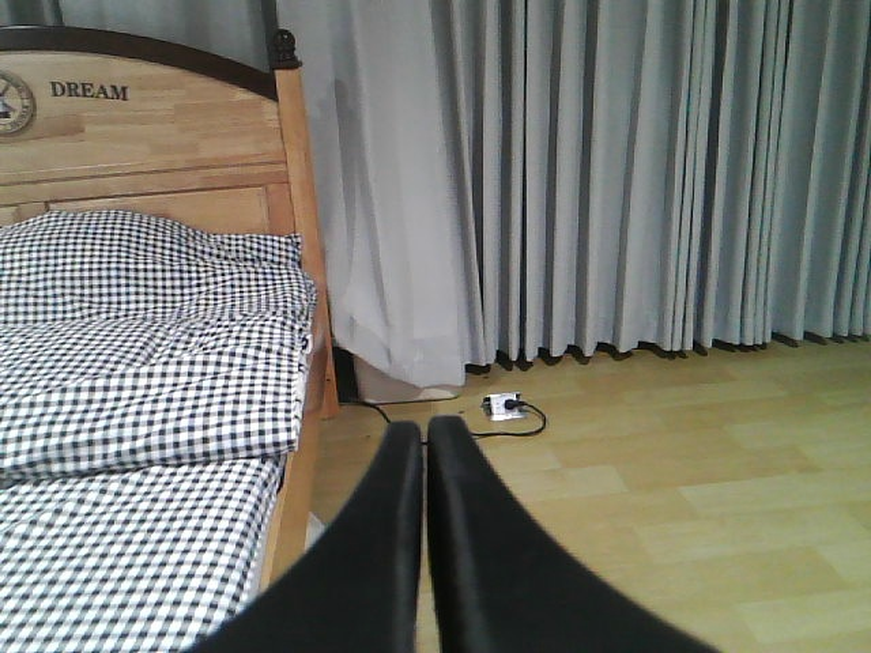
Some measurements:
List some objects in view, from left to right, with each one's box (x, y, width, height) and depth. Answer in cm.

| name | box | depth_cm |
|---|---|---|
| wooden bed | [0, 27, 338, 558] | 173.9 |
| checkered blanket | [0, 460, 280, 193] | 81.0 |
| checkered blanket | [0, 211, 314, 273] | 124.1 |
| gray curtain | [0, 0, 871, 386] | 209.1 |
| white power strip | [482, 392, 45, 30] | 204.3 |

